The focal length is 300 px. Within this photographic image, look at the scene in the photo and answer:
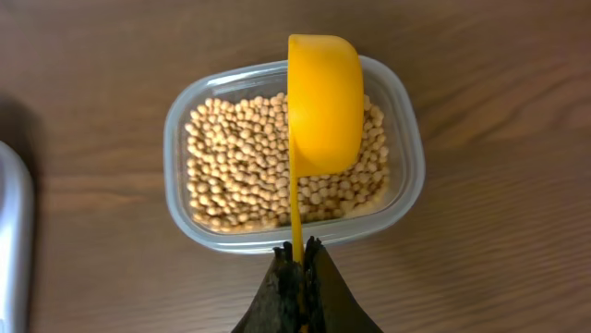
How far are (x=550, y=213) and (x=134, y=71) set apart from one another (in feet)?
1.29

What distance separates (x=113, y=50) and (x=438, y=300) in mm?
374

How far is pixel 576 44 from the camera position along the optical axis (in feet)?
0.94

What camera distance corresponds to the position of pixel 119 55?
0.30 m

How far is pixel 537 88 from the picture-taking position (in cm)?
27.7

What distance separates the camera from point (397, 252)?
0.24 meters

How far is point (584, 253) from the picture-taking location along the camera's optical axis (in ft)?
0.76

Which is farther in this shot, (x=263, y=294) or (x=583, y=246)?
(x=583, y=246)

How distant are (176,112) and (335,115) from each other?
0.386 feet

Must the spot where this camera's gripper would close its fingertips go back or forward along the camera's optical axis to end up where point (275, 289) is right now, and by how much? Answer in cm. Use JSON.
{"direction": "back", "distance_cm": 2.7}

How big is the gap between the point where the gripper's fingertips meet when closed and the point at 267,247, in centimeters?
8.4

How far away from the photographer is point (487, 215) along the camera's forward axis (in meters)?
0.24

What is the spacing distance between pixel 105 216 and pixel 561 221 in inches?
14.95

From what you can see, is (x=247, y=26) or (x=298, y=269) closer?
(x=298, y=269)

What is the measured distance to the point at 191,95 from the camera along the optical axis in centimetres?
20.3

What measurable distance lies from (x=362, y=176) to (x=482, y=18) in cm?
22.7

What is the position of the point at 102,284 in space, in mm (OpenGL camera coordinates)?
(-157, -99, -246)

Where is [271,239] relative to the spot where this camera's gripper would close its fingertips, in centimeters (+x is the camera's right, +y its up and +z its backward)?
(-1.3, -0.9, -8.2)

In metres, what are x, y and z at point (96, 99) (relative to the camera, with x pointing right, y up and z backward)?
(-0.190, 0.064, -0.288)

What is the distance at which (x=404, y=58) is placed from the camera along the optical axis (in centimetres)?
28.8

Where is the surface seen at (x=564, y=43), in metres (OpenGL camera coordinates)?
(0.264, 0.118, -0.289)

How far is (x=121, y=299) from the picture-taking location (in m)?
0.24

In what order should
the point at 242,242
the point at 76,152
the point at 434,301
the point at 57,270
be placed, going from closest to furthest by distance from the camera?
1. the point at 242,242
2. the point at 434,301
3. the point at 57,270
4. the point at 76,152

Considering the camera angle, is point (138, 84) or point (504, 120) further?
point (138, 84)

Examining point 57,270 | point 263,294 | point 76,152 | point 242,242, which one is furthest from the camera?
point 76,152

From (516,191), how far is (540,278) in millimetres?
68

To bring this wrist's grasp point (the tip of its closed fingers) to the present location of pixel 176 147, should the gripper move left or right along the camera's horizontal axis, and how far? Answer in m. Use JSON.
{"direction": "left", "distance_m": 0.076}
